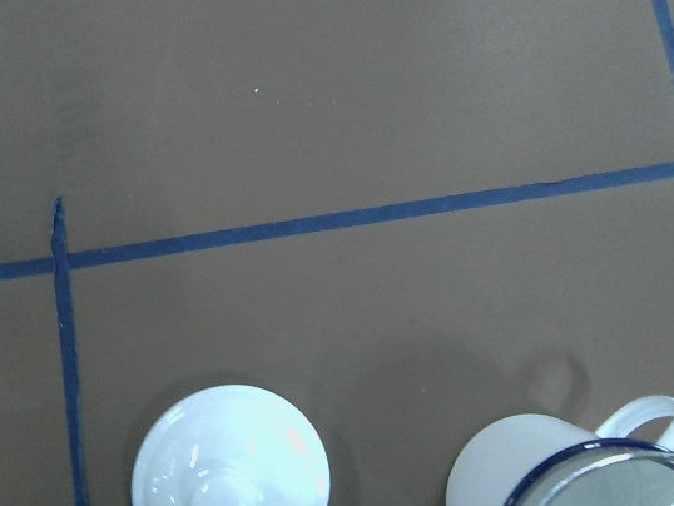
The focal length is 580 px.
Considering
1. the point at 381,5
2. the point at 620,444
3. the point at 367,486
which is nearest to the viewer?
the point at 620,444

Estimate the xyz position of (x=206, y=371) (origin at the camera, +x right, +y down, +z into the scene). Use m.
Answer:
(-0.076, 0.069, 0.338)

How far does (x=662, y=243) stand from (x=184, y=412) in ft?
0.98

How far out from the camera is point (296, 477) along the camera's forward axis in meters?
0.31

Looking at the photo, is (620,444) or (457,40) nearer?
(620,444)

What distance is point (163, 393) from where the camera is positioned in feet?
1.10

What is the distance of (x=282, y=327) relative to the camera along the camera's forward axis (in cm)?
34.3

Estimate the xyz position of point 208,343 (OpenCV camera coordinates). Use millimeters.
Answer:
(-75, 53, 340)

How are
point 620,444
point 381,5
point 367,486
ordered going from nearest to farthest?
point 620,444 < point 367,486 < point 381,5

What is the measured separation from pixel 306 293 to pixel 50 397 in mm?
158

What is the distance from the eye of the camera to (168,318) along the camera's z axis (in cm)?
33.9

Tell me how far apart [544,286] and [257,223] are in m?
0.18

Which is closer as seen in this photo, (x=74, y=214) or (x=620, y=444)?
(x=620, y=444)

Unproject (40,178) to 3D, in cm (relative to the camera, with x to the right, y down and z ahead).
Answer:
(-17.7, -4.5, 34.2)

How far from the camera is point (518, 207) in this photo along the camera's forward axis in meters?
0.36

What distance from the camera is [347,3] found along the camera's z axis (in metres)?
0.36

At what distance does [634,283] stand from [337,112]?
0.682ft

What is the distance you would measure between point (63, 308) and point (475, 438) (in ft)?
0.82

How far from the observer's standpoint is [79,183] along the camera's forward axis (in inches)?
13.50

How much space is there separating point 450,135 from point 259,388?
189 mm

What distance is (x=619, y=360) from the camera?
0.35 metres

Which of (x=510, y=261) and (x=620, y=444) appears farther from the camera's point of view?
(x=510, y=261)

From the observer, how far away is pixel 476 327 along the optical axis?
0.35m
